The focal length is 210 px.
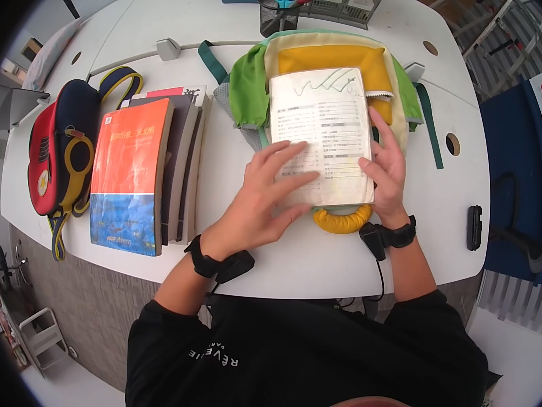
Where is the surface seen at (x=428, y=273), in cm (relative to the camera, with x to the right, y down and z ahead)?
(28.1, 12.9, 27.9)

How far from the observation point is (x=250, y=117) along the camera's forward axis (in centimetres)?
30.0

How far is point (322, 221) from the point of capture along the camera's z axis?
299 millimetres

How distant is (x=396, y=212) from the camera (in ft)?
0.841

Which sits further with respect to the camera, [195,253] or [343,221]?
[343,221]

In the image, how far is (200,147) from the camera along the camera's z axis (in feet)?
1.113

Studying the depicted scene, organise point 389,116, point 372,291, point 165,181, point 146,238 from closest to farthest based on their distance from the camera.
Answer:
1. point 146,238
2. point 165,181
3. point 389,116
4. point 372,291

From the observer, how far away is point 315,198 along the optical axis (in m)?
0.289

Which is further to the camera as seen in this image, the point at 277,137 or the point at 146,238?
the point at 277,137

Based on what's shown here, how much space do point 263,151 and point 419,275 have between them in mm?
322

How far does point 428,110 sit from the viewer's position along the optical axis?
1.097 feet

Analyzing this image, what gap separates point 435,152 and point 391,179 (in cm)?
23.9

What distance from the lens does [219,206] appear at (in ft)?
1.116

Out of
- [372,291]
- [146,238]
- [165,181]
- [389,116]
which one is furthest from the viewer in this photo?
[372,291]

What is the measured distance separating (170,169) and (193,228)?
0.399 feet

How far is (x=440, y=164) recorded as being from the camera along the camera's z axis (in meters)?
0.339

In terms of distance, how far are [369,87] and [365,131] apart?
77 millimetres

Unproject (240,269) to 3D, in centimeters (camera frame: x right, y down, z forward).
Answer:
(-4.7, 9.9, 29.9)

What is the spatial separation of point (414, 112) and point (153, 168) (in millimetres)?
398

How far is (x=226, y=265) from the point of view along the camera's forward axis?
285mm

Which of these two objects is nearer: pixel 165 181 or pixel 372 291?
pixel 165 181

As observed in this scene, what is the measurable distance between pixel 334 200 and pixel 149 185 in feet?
0.808

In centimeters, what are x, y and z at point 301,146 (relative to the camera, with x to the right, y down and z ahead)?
(3.9, -7.4, 26.2)
